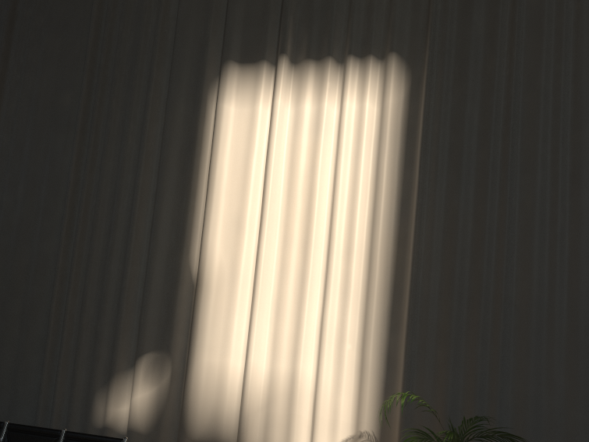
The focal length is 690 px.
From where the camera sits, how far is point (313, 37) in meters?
6.72

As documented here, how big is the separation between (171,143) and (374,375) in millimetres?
3010

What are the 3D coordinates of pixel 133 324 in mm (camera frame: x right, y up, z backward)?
(-1574, -1005, -6559)

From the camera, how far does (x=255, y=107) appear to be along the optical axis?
6.69 m

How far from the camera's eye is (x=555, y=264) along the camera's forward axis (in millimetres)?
5583

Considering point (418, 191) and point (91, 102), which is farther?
point (91, 102)

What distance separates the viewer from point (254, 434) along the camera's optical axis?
233 inches

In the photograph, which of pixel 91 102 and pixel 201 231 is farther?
pixel 91 102

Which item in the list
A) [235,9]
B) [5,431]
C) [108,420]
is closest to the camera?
[5,431]

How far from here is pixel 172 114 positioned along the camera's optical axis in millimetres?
6908

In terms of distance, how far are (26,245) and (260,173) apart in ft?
8.55

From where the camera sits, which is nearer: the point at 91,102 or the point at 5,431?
the point at 5,431

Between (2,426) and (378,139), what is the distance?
4202mm

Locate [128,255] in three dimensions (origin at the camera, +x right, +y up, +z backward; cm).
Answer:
(-162, -33, -664)

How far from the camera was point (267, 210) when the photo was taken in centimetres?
633

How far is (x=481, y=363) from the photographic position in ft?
18.1

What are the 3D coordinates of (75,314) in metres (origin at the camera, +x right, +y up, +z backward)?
(-2.19, -0.93, -6.72)

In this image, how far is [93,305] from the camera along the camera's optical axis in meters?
6.69

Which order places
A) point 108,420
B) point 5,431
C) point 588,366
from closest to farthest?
point 588,366, point 5,431, point 108,420

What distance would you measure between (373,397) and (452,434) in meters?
1.40

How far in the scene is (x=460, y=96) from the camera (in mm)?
6178

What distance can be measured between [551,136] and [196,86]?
333 centimetres

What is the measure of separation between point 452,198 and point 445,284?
739 mm
